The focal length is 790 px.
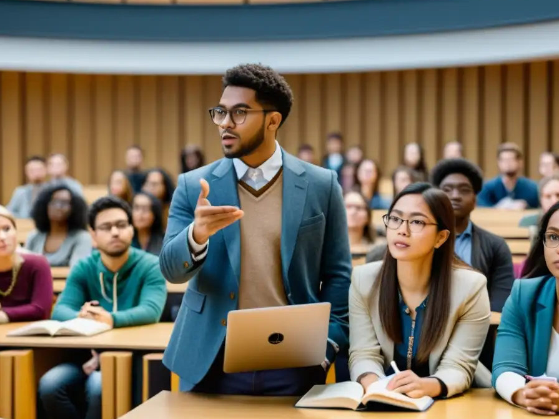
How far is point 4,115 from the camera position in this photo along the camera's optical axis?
32.0 ft

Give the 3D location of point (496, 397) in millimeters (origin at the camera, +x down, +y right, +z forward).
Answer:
(517, 598, 2161)

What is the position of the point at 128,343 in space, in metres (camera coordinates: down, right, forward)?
(0.51, -0.57, 2.99)

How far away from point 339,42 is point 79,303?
17.6ft

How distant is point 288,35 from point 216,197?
6276 millimetres

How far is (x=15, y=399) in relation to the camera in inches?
118

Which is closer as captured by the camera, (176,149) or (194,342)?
(194,342)

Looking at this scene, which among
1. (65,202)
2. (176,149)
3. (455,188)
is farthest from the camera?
(176,149)

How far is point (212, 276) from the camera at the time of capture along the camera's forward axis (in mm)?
2122

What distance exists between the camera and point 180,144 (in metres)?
10.3

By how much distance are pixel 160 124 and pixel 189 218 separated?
8.25 m

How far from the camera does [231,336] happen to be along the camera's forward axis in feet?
6.45

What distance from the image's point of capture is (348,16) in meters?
8.06

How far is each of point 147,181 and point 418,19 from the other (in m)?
3.30

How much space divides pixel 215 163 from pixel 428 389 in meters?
0.84

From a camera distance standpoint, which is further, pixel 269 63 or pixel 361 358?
pixel 269 63

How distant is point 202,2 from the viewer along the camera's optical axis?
8.98m

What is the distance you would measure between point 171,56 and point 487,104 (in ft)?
12.3

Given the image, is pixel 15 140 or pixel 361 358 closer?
pixel 361 358

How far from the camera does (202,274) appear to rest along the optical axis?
2134 mm

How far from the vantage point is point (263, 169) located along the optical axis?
2154mm

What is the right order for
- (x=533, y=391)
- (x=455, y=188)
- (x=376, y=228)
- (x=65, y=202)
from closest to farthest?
1. (x=533, y=391)
2. (x=455, y=188)
3. (x=65, y=202)
4. (x=376, y=228)

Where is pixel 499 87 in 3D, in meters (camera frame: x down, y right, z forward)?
(-1.45, 2.60, 9.24)
